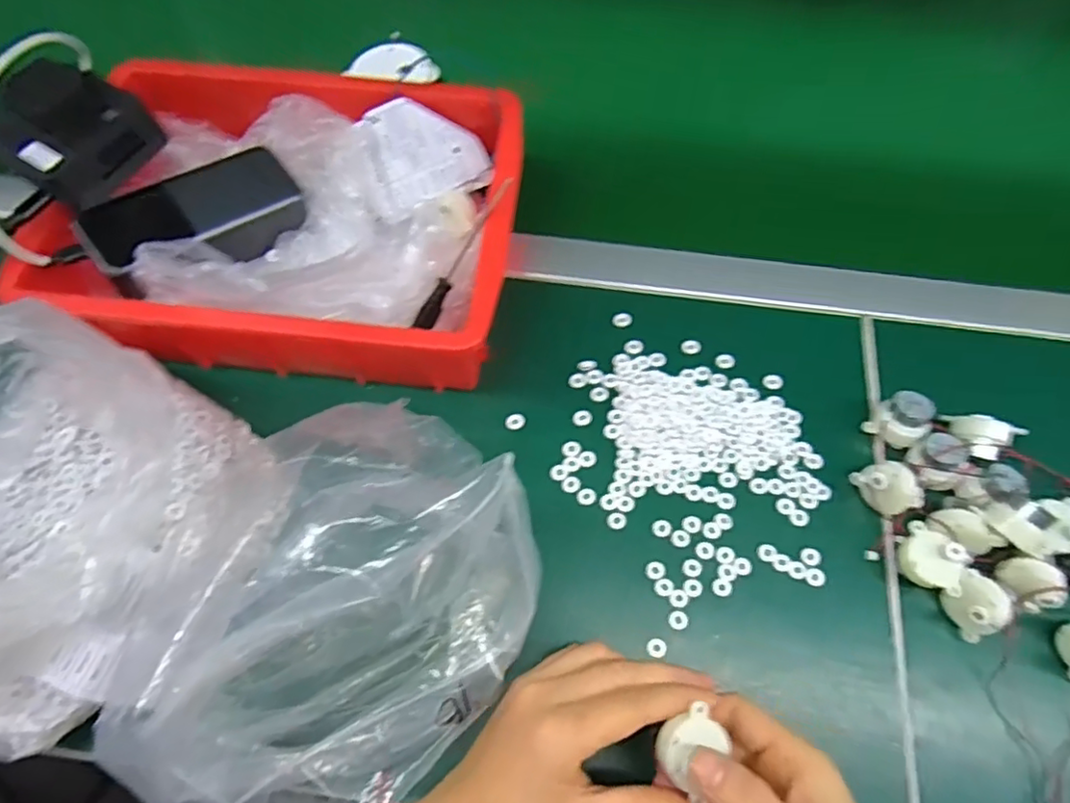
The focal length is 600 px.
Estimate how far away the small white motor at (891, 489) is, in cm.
38.4
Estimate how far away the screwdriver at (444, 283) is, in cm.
39.0
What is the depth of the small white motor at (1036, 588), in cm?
36.1
